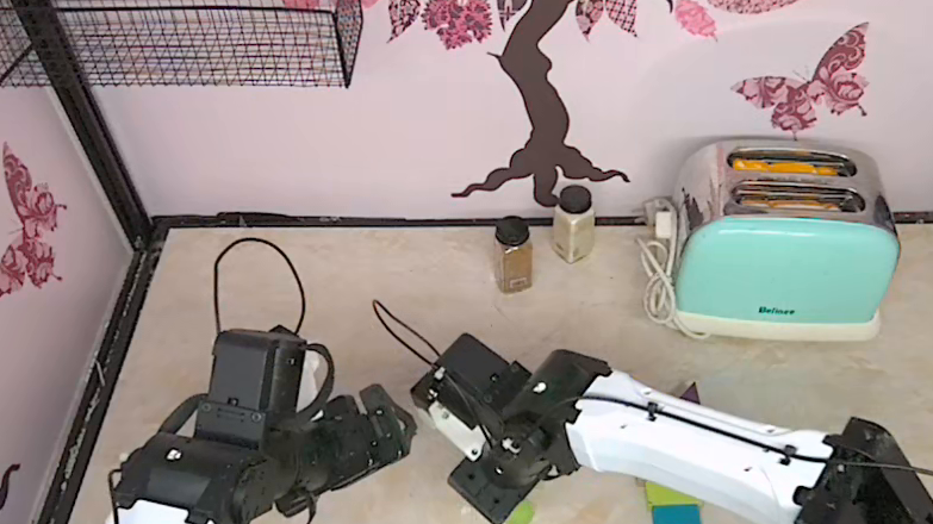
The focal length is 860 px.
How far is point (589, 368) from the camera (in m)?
0.65
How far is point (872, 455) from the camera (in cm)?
52.8
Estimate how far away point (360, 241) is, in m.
1.23
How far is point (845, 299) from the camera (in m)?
1.04
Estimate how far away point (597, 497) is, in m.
0.98
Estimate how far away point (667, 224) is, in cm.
108.3
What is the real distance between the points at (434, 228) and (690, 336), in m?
0.40
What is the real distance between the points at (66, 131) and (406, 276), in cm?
47.1
